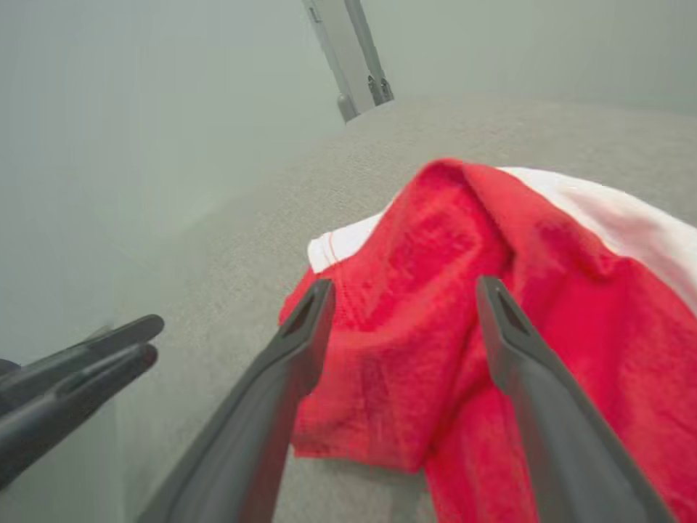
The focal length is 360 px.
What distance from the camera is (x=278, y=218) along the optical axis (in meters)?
0.39

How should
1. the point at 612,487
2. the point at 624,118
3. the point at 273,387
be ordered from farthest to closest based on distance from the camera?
the point at 624,118
the point at 273,387
the point at 612,487

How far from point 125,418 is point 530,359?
0.966 ft

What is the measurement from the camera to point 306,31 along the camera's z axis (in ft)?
2.61

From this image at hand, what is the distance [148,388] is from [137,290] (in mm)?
168

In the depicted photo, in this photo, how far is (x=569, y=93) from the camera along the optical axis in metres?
0.59

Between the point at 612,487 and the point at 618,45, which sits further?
the point at 618,45

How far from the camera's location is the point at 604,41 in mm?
497

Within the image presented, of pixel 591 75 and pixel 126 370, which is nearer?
pixel 126 370

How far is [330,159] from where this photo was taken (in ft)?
1.52

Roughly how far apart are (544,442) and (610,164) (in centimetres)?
27.3

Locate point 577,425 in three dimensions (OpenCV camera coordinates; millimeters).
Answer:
(40, 29, 59)

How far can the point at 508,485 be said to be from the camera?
0.421 feet

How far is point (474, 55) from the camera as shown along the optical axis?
2.348 ft

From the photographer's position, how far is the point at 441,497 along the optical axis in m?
0.14

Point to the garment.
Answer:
[581, 326]

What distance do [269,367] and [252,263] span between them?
269 millimetres

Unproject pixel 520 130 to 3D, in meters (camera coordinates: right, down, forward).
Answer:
(0.175, -0.133, 0.346)
